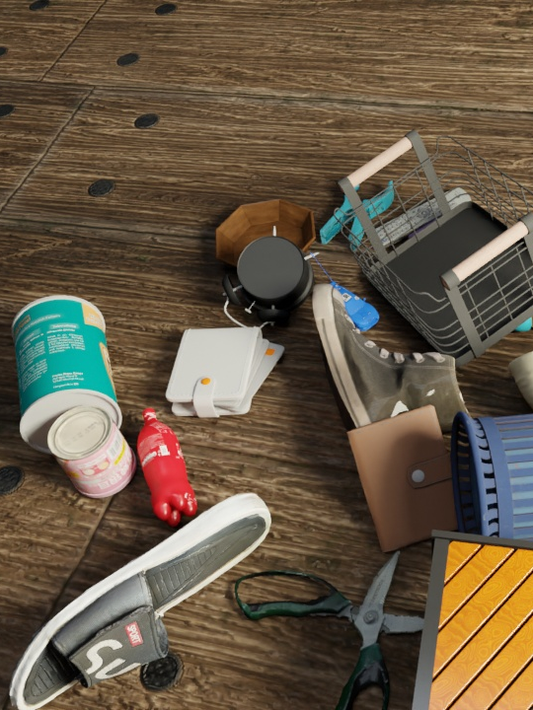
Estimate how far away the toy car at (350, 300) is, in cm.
103.5
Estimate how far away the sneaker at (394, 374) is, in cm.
94.4
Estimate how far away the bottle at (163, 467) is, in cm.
92.1
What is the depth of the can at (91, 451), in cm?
91.8
